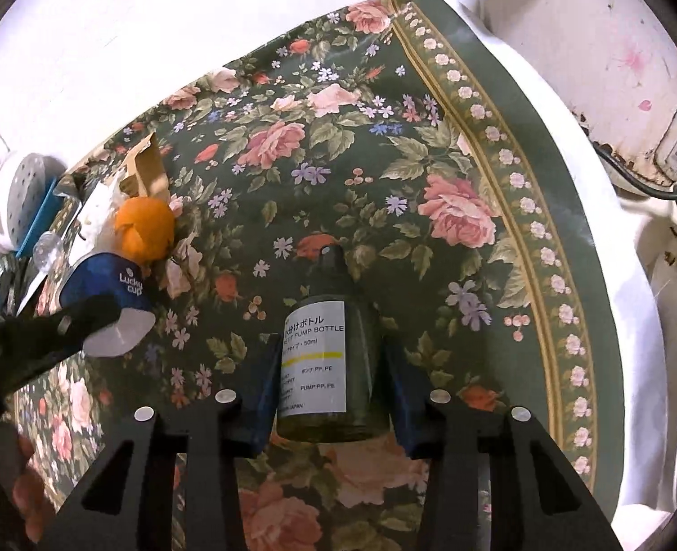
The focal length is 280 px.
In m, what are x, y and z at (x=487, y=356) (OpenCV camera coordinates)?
(0.072, 0.038, 0.114)

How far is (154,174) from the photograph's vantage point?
0.200m

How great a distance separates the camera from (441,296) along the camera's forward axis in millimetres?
130

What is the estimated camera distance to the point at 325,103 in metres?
0.210

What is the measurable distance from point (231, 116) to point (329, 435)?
0.982ft

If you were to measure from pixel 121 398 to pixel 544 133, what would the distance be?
33.8 centimetres

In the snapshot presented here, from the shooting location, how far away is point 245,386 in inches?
3.15

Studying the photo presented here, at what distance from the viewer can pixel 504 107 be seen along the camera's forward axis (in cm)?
13.0

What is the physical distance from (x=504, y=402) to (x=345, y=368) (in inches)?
3.31

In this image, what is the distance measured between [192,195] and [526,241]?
24.5 cm

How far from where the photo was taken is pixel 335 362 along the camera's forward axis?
86 mm

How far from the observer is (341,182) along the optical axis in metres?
0.172

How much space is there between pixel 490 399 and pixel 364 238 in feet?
0.354

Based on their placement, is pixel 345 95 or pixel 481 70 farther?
pixel 345 95

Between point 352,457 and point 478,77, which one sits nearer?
point 352,457

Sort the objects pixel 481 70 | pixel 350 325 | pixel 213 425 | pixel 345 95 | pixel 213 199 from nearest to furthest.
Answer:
pixel 213 425 → pixel 350 325 → pixel 481 70 → pixel 213 199 → pixel 345 95

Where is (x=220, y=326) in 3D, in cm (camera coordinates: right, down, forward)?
(-6.8, 3.0, 14.7)

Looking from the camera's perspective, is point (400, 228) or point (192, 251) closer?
point (400, 228)

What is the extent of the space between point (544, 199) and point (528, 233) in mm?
28

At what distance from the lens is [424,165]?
16.4 cm

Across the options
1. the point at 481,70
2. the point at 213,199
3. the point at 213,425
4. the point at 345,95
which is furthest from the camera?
the point at 345,95

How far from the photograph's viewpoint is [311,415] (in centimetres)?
7.8

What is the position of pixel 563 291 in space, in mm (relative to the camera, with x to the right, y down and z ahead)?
(125, 9, 114)
